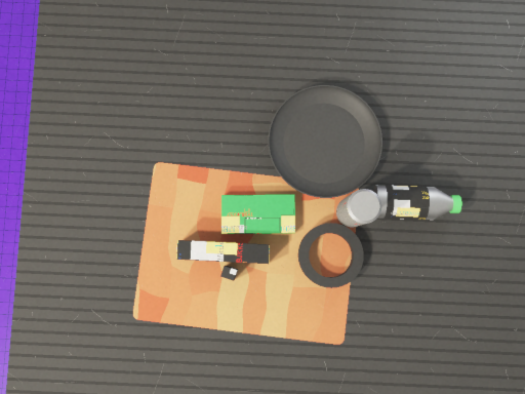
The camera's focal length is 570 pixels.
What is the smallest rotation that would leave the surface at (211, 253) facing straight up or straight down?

around 0 deg

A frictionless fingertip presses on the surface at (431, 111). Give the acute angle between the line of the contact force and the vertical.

around 0 deg

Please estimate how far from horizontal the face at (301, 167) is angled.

around 0 deg

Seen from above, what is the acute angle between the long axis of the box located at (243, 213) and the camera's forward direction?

around 87 deg

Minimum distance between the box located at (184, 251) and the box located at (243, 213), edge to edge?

around 15 millimeters

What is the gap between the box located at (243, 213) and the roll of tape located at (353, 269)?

around 16 millimeters

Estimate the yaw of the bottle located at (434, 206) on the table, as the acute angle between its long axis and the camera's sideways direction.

around 2 deg

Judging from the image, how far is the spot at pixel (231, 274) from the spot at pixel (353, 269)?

around 207 millimeters

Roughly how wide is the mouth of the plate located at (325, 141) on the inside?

around 195 millimeters

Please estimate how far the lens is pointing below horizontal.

around 84 deg

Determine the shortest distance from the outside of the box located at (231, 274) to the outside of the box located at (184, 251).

around 6 millimeters

